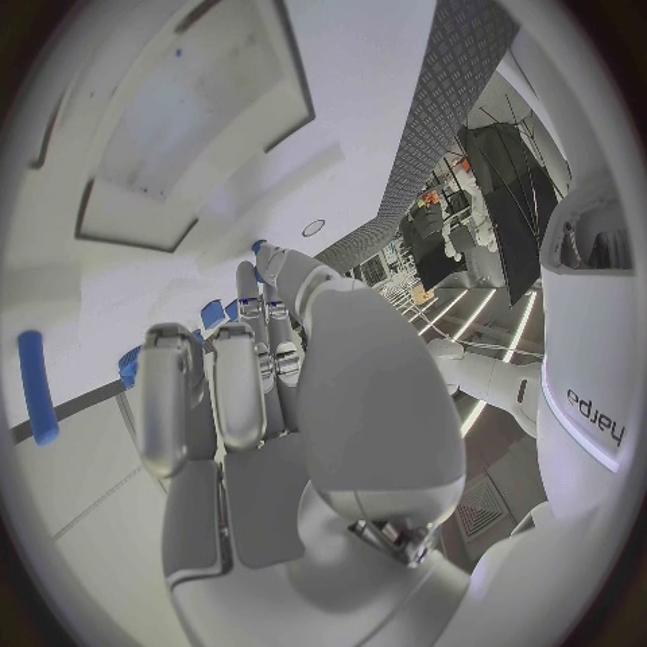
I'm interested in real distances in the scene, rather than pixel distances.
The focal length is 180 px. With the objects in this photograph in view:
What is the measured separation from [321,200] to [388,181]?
3.41 inches

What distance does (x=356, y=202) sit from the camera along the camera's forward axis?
0.524ft

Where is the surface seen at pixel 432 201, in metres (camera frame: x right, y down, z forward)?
(1.073, -0.914, 1.362)

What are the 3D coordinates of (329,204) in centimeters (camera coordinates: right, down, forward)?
(1.0, -7.7, 13.5)

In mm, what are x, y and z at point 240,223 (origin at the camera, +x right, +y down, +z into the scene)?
(-44, -46, 94)

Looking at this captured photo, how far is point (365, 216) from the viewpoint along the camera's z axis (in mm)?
211

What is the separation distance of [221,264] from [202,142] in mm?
95

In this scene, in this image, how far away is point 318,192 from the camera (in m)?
0.112

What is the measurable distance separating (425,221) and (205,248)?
1.873 meters

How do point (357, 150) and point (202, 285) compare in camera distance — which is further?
point (202, 285)

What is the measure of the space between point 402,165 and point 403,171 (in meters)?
0.016

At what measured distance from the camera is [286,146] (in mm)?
63

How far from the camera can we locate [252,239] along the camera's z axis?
0.382ft

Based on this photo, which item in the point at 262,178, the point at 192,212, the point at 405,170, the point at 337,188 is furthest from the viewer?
the point at 405,170

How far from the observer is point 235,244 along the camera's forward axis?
0.109m

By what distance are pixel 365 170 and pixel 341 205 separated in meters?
0.037

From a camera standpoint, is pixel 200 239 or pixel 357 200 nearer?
pixel 200 239

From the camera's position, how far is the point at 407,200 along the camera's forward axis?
23.2cm

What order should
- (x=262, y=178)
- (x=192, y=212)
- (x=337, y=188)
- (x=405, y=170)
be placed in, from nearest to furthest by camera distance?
(x=192, y=212) < (x=262, y=178) < (x=337, y=188) < (x=405, y=170)

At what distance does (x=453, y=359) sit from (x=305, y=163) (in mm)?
507

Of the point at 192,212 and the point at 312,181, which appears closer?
the point at 192,212

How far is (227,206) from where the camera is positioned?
76 millimetres

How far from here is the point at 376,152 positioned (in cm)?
10.2
